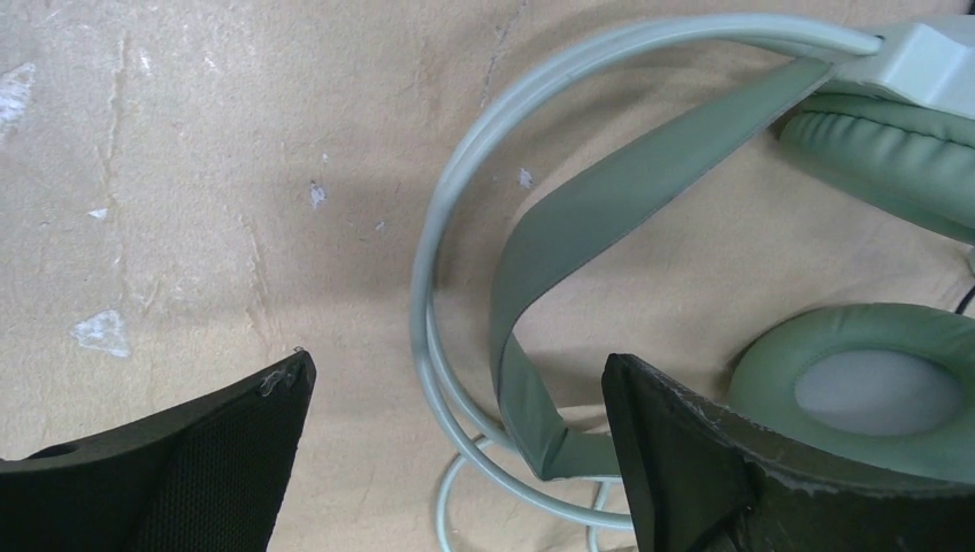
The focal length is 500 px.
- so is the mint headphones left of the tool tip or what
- no
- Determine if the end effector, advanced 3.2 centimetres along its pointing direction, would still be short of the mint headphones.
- yes
